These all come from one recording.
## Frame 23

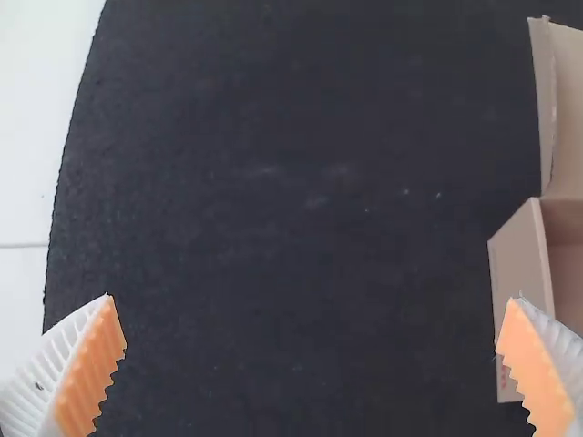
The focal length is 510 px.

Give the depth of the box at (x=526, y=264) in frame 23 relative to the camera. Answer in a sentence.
The camera is separated from the box at (x=526, y=264) in frame 23 by 302 mm.

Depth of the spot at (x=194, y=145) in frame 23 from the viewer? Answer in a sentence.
The spot at (x=194, y=145) in frame 23 is at a depth of 390 mm.

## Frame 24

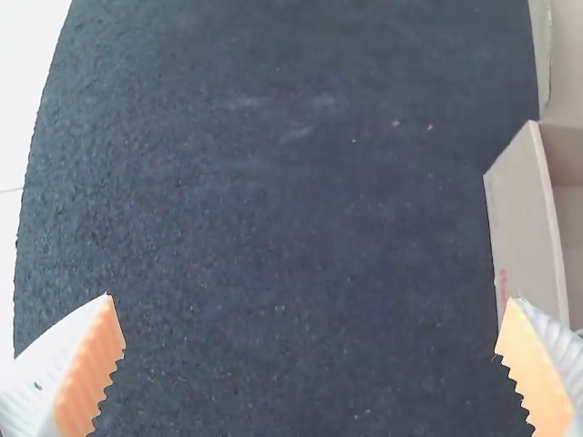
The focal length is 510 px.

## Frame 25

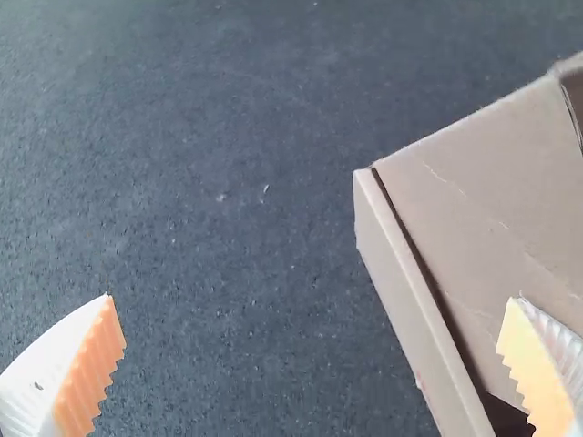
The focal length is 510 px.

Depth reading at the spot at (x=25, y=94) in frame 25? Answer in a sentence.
Along the camera's viewing axis, the spot at (x=25, y=94) in frame 25 is 327 mm out.

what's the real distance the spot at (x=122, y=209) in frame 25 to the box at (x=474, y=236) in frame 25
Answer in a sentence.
Taking depth into account, the spot at (x=122, y=209) in frame 25 and the box at (x=474, y=236) in frame 25 are 209 mm apart.

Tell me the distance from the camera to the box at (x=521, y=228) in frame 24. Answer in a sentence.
The depth at the box at (x=521, y=228) in frame 24 is 290 mm.

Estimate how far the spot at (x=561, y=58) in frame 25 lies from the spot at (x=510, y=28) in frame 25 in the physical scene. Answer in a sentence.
The Euclidean distance from the spot at (x=510, y=28) in frame 25 to the spot at (x=561, y=58) in frame 25 measures 44 mm.

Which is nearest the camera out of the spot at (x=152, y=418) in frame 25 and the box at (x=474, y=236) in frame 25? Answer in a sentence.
Of the spot at (x=152, y=418) in frame 25 and the box at (x=474, y=236) in frame 25, the one in front from the camera's view is the box at (x=474, y=236) in frame 25.

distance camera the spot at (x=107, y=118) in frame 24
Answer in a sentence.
The depth of the spot at (x=107, y=118) in frame 24 is 347 mm.

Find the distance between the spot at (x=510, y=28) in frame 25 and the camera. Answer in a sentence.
Seen from the camera, the spot at (x=510, y=28) in frame 25 lies at a depth of 311 mm.

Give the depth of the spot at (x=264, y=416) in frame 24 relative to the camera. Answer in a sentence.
The depth of the spot at (x=264, y=416) in frame 24 is 291 mm.

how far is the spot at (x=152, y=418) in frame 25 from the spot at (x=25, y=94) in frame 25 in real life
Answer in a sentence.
In the real scene, the spot at (x=25, y=94) in frame 25 and the spot at (x=152, y=418) in frame 25 are separated by 272 mm, point to point.

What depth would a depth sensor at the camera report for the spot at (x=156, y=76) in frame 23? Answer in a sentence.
The depth at the spot at (x=156, y=76) in frame 23 is 415 mm.

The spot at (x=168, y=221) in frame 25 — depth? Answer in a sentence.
The depth at the spot at (x=168, y=221) in frame 25 is 275 mm.

